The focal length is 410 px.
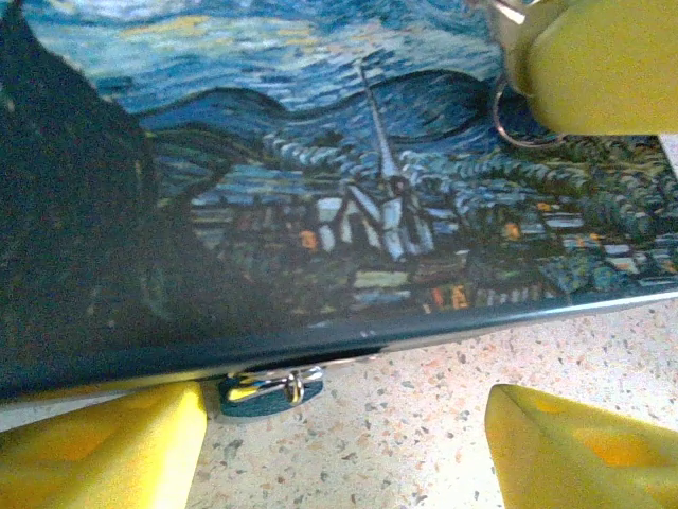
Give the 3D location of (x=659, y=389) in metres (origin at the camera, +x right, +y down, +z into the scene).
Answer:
(0.132, 0.056, 0.168)

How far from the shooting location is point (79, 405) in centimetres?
10.3

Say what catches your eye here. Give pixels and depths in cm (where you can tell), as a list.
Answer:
- table [424, 423]: 13.1 cm
- wire ring [518, 124]

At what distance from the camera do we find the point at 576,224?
7.6 cm

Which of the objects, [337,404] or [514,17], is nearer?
[514,17]

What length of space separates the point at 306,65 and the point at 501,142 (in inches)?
1.48

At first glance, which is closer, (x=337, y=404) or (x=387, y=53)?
(x=387, y=53)

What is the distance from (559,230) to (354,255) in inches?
1.62

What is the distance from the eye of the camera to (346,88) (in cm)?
6.8

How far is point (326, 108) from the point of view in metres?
0.065

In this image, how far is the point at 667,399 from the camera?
0.550 feet

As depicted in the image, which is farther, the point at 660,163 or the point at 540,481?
the point at 660,163

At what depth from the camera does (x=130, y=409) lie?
0.076 meters

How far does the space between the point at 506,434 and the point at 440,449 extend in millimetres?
53

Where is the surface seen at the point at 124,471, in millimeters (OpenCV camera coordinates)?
(-33, 33, 62)

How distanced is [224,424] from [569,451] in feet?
0.278

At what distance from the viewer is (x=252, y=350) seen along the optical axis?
0.167ft

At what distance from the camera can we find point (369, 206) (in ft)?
0.202
